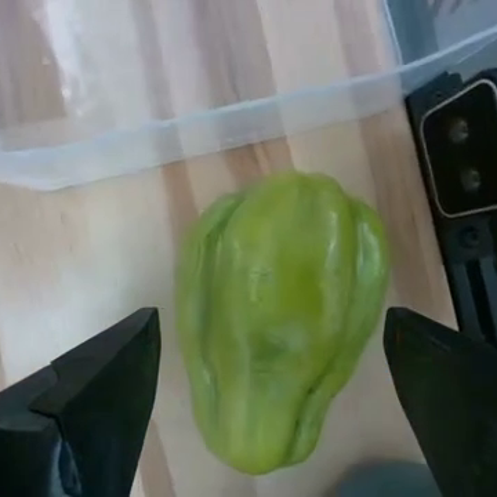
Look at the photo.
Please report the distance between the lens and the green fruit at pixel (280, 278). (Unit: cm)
That's 12.7 cm.

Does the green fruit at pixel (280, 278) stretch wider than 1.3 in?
yep

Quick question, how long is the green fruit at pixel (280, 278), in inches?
Estimated 3.8 in.

